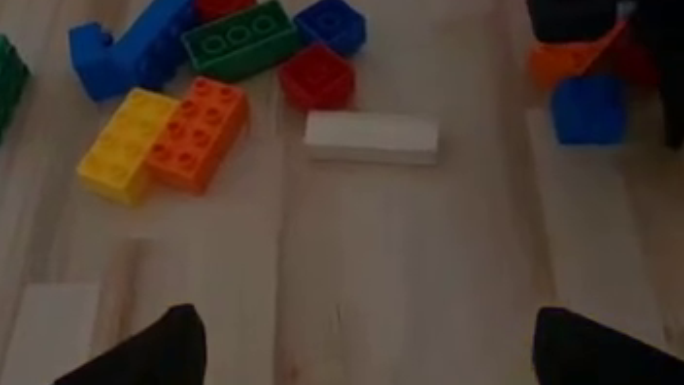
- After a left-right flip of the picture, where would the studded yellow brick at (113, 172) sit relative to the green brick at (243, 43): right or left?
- Right
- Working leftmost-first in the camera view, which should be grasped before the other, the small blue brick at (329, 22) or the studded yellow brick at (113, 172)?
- The studded yellow brick
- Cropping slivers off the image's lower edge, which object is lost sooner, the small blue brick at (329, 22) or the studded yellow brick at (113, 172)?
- The studded yellow brick
